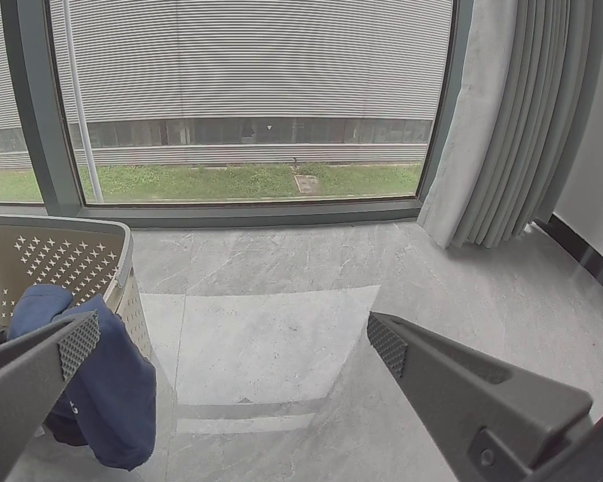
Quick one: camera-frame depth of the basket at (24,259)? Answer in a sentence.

The camera is separated from the basket at (24,259) by 465 mm.

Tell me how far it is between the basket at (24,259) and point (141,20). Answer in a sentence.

A straight line from the basket at (24,259) to point (141,20) would be 759 mm long.

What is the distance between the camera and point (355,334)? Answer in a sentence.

Point (355,334) sits 787 mm from the camera.

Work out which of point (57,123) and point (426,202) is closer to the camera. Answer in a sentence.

Of the two, point (57,123) and point (426,202), the one nearest the camera is point (57,123).

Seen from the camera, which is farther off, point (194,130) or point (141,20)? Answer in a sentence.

Comparing point (194,130) with point (141,20), the object at greater depth is point (194,130).

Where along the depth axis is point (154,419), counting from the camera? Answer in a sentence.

The camera's distance to point (154,419) comes out to 397 mm.

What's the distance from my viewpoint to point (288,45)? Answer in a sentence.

Point (288,45) lies at roughly 788 mm from the camera.

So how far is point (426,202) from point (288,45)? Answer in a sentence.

The real-world distance between point (426,202) and point (288,45) is approximately 753 mm.

